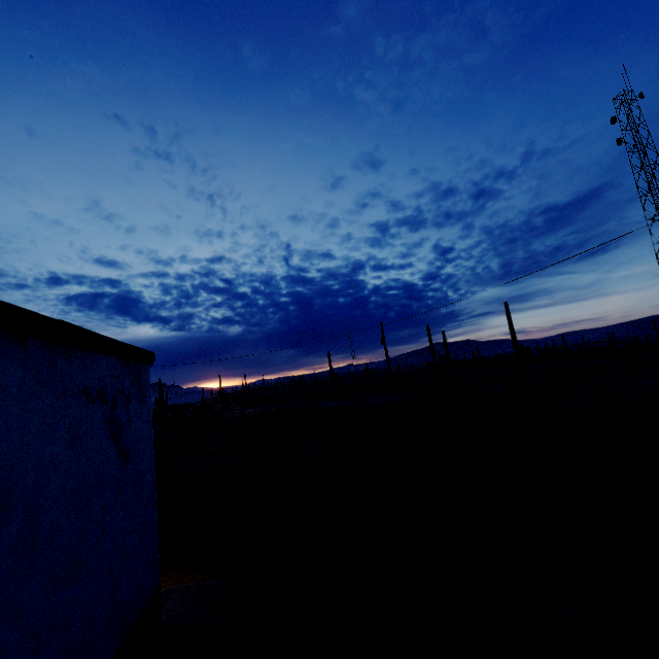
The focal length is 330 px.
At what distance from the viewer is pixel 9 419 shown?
3084mm

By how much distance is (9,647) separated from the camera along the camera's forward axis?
9.24 feet

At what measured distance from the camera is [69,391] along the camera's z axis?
4.03 metres

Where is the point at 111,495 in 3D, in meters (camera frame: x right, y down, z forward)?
(-3.13, 2.39, 4.74)

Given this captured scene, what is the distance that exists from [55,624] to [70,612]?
0.27 meters

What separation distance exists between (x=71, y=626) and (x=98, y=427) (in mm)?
2158

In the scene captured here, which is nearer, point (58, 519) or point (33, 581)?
point (33, 581)

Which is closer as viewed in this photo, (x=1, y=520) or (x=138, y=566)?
(x=1, y=520)

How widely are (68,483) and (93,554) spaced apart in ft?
3.58

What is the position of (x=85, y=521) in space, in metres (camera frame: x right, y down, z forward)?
(-3.01, 2.37, 4.07)

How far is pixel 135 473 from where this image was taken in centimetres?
558

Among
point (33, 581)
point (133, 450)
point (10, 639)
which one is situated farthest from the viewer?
point (133, 450)

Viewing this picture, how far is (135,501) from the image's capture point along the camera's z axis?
5461 mm

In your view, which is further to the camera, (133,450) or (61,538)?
(133,450)

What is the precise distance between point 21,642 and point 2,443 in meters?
1.77

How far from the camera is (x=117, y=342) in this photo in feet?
17.3

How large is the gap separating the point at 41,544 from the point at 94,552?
1092mm

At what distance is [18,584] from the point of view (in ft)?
9.75

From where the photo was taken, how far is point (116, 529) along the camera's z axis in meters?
4.78

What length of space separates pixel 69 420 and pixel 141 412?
2218mm

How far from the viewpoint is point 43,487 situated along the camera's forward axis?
3.42 metres

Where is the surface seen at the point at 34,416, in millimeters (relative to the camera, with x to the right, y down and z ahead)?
(-3046, 898, 3402)

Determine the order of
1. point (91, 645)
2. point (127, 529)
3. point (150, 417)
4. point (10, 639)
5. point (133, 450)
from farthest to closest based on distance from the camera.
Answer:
1. point (150, 417)
2. point (133, 450)
3. point (127, 529)
4. point (91, 645)
5. point (10, 639)
